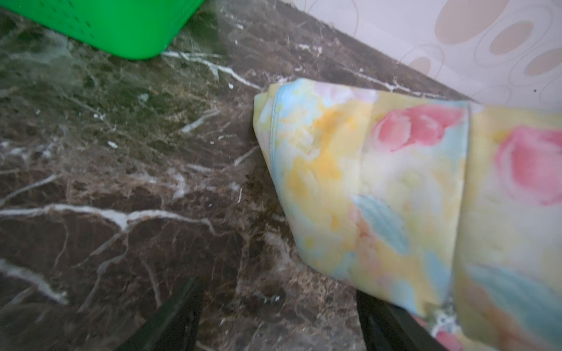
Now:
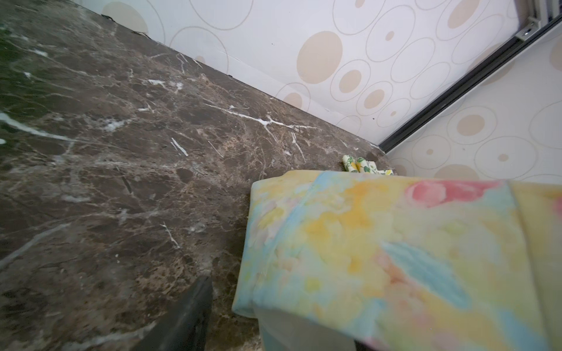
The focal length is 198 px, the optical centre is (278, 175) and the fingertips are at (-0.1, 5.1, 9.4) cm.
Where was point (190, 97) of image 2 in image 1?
[328, 60]
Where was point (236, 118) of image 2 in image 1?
[364, 81]
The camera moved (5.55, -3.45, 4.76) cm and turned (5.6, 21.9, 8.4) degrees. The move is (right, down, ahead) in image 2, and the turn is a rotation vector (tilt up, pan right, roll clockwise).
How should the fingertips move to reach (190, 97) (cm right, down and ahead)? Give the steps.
In image 1: (328, 60)
Lens distortion: small
With the camera's turn undone = (328, 60) rotated by (-5.6, -21.9, -8.4) degrees = (236, 85)
Shift in x = 236 - 190 = 46 px
Pixels from centre = 236 - 278 = -42 px
Depth = (focal length * move right - pixels from centre * move ahead) / shift = (198 * 5.55 - (-42) * 4.76) / 46 = (1098.9 - (-199.92)) / 46 = 1298.82 / 46 = 28.2 cm
Right of the camera ~ -12.6 cm
Down from the camera ~ -10.5 cm
Offset = (right, down, depth) - fingertips = (-12.6, -10.5, 28.2) - (-0.1, 5.1, 9.4) = (-12.5, -15.6, 18.8) cm
Would closing now pinch that exact spot? no
